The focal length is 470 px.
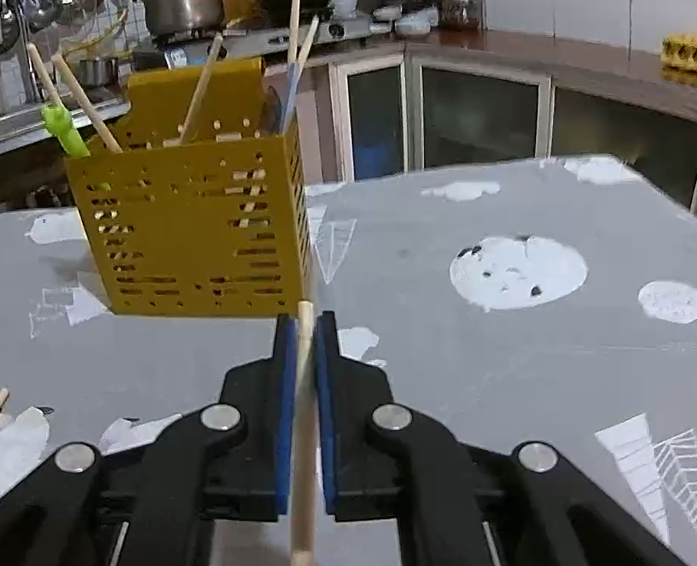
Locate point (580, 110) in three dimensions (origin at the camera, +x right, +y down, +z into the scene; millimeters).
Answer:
(650, -440, 1123)

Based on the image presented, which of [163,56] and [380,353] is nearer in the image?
[380,353]

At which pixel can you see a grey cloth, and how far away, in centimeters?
[530, 358], 27.8 centimeters

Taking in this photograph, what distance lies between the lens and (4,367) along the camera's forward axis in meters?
0.28

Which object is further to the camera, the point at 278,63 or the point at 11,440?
the point at 278,63

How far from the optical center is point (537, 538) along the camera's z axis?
55 mm

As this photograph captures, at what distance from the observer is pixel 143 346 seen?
1.004 feet

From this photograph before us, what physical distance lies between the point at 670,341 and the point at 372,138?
4.555 ft

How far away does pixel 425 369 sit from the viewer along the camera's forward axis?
0.28 metres

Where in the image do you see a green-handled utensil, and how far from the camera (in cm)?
(64, 132), 24.7 cm

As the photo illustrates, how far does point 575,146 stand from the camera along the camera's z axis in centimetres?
119.6

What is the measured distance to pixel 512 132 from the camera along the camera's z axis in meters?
1.33

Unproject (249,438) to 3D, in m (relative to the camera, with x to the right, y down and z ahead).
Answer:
(-0.016, 0.027, 0.076)

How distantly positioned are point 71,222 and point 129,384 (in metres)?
0.27

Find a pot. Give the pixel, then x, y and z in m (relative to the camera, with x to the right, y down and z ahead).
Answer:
(182,5), at (-0.466, -0.774, 1.108)

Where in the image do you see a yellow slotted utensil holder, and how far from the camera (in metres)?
[198, 227], 0.291 metres

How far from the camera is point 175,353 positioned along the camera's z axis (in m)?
0.30

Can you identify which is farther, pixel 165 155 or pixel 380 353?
pixel 380 353

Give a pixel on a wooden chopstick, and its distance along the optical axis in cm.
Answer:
(301, 504), 11.2 cm

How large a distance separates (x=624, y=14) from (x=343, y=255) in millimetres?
1620

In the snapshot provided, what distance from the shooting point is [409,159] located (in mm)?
1677

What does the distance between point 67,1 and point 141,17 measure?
30.3 centimetres
